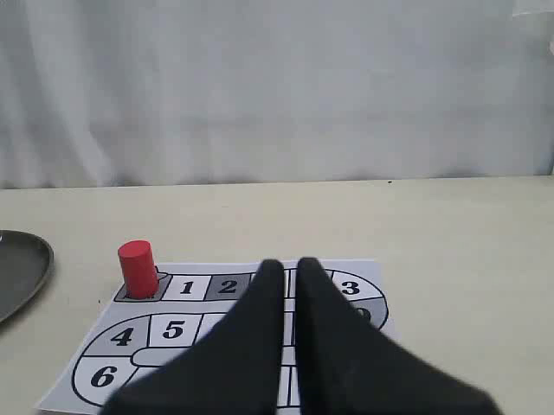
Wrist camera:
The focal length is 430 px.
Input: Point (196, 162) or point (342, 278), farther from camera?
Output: Point (196, 162).
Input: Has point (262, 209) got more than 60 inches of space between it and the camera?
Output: No.
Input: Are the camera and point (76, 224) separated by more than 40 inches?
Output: No.
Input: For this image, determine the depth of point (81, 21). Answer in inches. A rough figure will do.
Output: Approx. 25 inches.
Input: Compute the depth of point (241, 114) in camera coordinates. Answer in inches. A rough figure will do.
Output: Approx. 27 inches.
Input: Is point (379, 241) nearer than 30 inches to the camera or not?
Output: Yes.
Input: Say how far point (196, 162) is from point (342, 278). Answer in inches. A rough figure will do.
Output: Approx. 14 inches.
